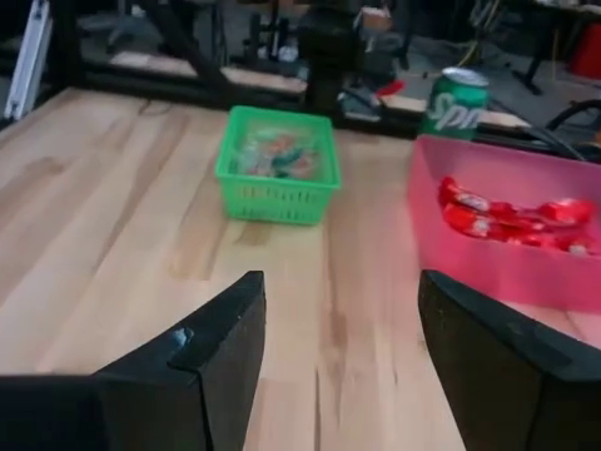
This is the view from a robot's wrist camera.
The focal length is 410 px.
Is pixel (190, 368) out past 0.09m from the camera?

No.

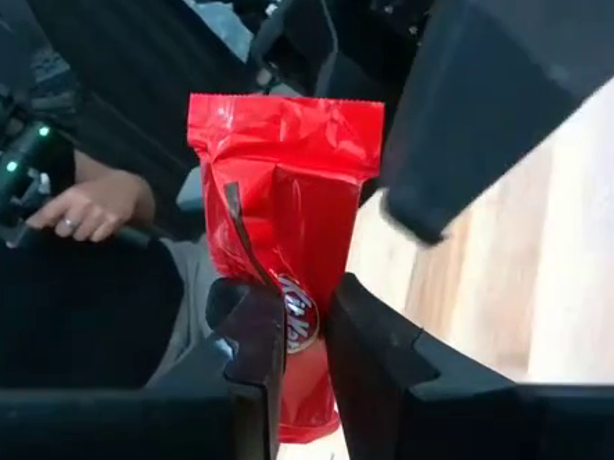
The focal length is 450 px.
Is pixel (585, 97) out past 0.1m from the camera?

No.

